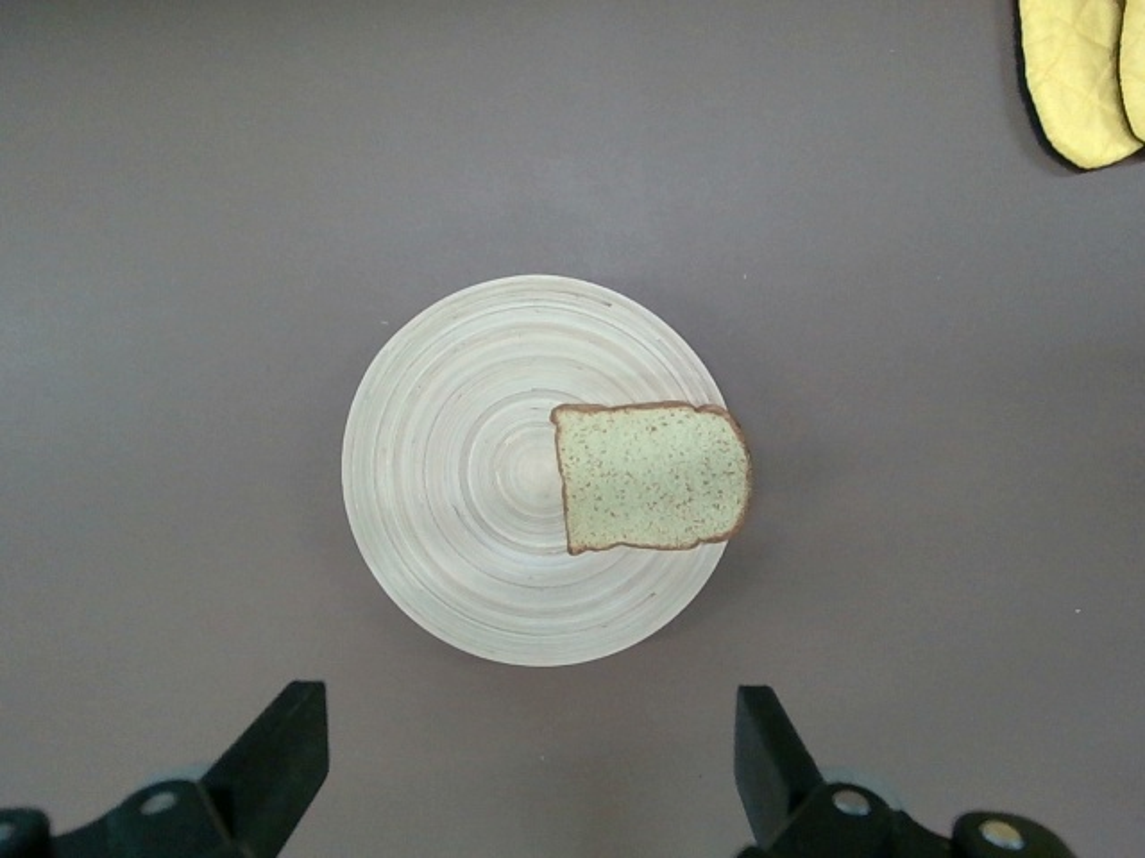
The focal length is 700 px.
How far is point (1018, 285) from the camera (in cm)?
51.9
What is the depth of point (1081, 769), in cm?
57.6
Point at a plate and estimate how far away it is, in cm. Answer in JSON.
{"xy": [451, 478], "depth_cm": 54.6}
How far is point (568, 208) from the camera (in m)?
0.526
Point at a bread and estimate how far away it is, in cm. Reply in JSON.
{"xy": [653, 472], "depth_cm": 50.6}
